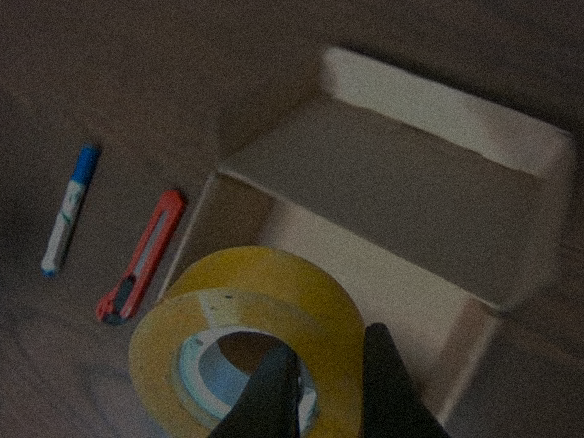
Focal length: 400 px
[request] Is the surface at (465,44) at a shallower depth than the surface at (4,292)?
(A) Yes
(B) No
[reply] A
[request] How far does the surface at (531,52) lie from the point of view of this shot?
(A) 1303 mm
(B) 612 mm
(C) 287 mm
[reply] C
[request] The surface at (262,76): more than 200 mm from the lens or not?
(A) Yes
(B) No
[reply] A
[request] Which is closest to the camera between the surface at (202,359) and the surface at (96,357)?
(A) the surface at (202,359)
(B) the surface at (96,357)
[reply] A
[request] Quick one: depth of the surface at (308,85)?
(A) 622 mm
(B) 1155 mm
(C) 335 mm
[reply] C
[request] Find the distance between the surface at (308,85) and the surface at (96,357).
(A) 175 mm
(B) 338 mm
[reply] B
